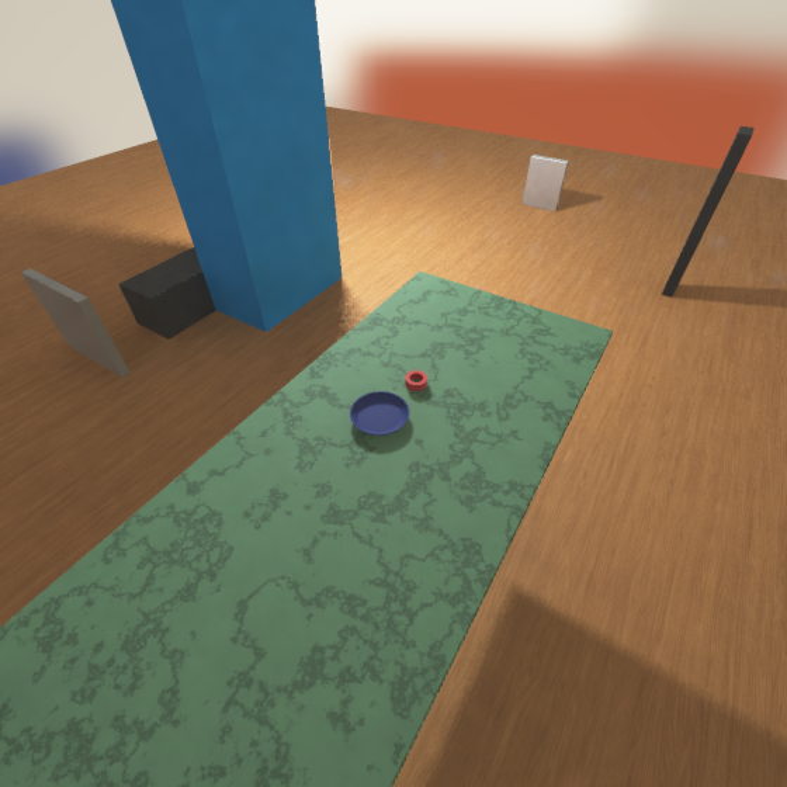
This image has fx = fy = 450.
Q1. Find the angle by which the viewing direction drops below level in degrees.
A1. approximately 45 deg

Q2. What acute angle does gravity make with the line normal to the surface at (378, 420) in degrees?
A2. approximately 0 deg

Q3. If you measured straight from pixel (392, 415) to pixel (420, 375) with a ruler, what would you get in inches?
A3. approximately 5.4 in

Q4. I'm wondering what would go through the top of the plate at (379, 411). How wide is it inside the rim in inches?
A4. approximately 4.9 in

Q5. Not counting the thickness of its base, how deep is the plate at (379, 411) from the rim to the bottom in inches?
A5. approximately 0.5 in

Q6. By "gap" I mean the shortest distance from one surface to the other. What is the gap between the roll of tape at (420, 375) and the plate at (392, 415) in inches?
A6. approximately 1.8 in

